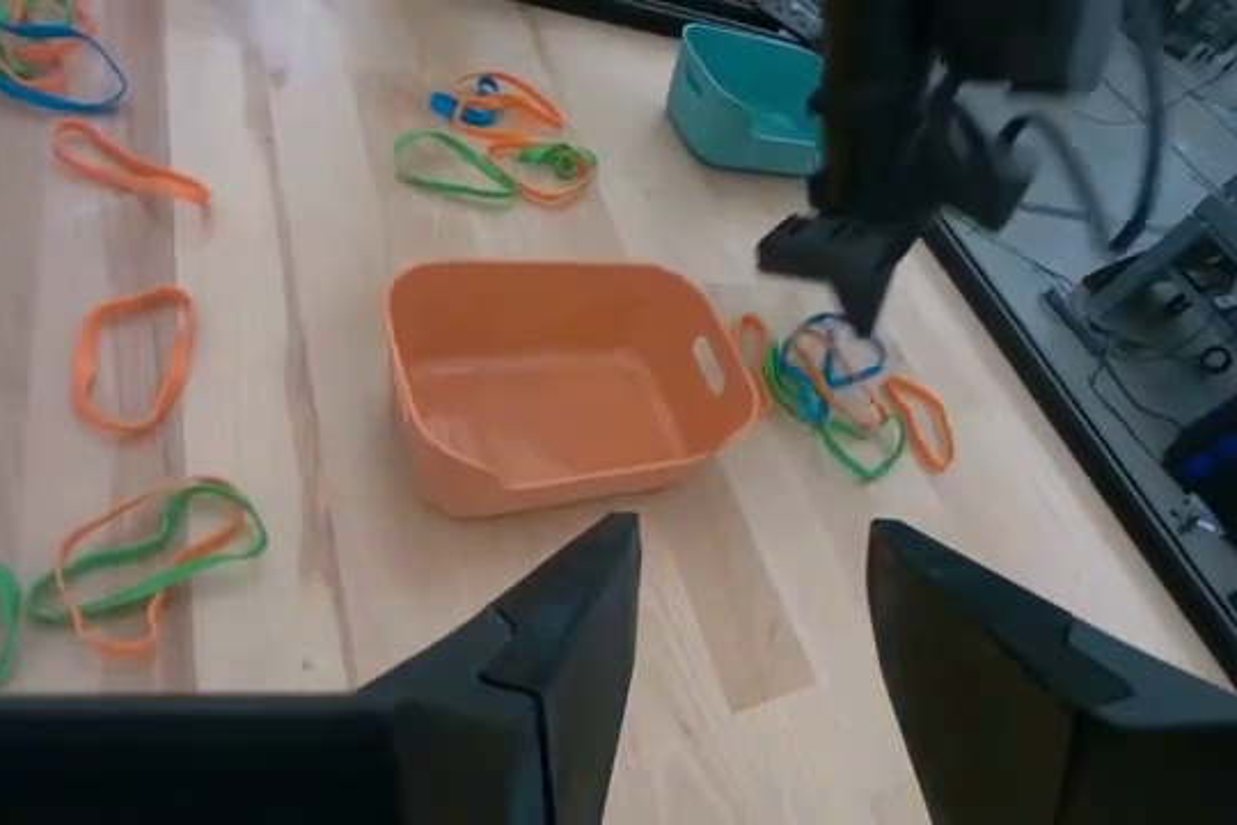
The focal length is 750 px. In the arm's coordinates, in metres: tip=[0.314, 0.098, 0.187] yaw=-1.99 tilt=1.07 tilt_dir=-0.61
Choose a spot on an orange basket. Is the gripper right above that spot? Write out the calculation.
Orange basket: at (573, 381)
Spot straight below the gripper: (524, 817)
Gap right in the picture ≈ -0.003 m
Gap up in the picture ≈ 0.200 m
Picture right, in the arm's axes = (cos(yaw), sin(yaw)) = (cos(-1.99), sin(-1.99)) = (-0.407, -0.913)
Picture up, in the arm's axes = (-sin(yaw), cos(yaw)) = (0.913, -0.407)
Move = gap right * picture right + gap up * picture up = -0.003 * (-0.407, -0.913) + 0.200 * (0.913, -0.407) = (0.184, -0.079) m
Target = tip + move = (0.314, 0.098) + (0.184, -0.079) = (0.498, 0.019) m
Length of the move = sqrt(0.184^2 + (-0.079)^2) = 0.200 m
Lined up (within 0.02 m)? 0.200 >= 0.02, so no
